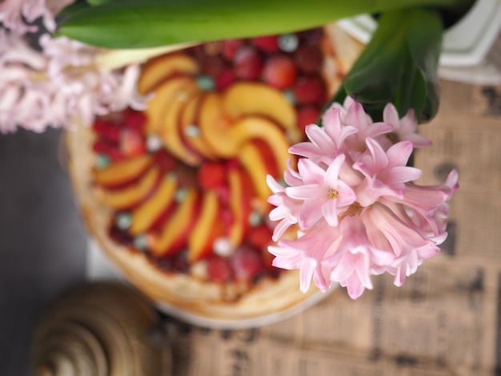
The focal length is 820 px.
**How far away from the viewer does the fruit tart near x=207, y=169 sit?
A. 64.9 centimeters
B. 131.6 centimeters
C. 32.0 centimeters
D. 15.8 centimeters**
A. 64.9 centimeters

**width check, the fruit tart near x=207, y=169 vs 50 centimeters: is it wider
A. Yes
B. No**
B. No

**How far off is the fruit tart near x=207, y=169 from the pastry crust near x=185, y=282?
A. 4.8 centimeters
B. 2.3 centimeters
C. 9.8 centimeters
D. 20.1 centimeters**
C. 9.8 centimeters

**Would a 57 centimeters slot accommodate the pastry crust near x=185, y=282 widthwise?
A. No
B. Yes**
B. Yes

